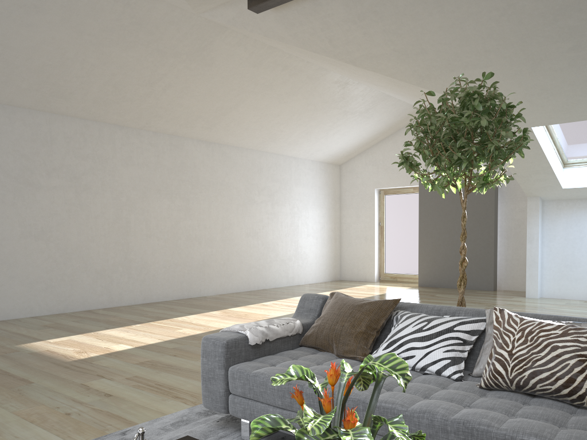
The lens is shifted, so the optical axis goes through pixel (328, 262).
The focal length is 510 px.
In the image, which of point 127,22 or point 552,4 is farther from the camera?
point 127,22

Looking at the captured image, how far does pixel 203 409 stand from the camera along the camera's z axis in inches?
123

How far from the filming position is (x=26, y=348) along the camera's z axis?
4896mm

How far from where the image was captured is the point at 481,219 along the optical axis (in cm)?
985

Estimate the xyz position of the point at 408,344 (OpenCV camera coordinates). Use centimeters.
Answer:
(39, 40, 251)

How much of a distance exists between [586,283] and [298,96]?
5.65 m

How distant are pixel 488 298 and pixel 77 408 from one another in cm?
691

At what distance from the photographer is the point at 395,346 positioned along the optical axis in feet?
8.35

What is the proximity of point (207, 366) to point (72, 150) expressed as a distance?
5.83 meters

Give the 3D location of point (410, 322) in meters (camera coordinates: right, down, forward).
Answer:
(0.42, 0.31, 2.62)

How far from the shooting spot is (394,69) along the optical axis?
616 centimetres

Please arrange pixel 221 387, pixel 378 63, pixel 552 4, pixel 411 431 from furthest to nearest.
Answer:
pixel 378 63 > pixel 552 4 > pixel 221 387 > pixel 411 431

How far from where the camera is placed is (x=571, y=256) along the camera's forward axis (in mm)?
8413

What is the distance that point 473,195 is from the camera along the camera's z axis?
9.94m

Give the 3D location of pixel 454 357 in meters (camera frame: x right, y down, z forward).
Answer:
(0.59, 0.44, 2.38)

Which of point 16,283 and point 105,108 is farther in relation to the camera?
point 105,108

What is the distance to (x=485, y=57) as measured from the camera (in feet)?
18.4

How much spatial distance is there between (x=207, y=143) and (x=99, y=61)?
2921 millimetres

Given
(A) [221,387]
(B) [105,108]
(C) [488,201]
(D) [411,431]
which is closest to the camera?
(D) [411,431]

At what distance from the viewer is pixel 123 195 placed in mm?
7839

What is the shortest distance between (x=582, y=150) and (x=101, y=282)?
7460 mm

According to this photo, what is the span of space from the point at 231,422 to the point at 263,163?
788cm

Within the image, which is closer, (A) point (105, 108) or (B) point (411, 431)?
(B) point (411, 431)
